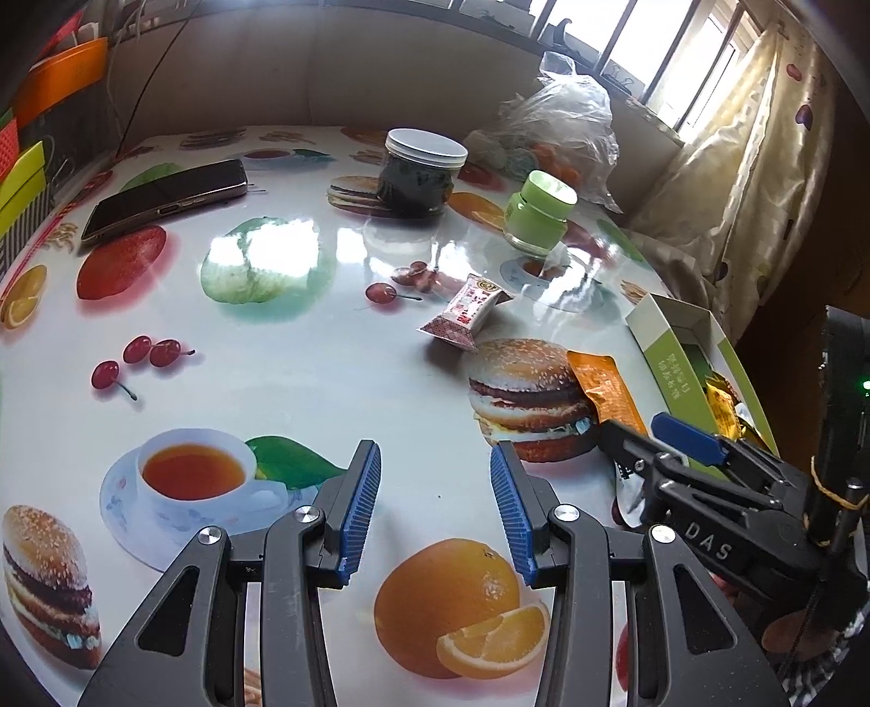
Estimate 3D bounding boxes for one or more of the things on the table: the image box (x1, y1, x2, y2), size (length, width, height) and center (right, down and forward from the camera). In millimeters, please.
red white snack packet: [418, 275, 513, 352], [59, 29, 19], [21, -23, 196] mm

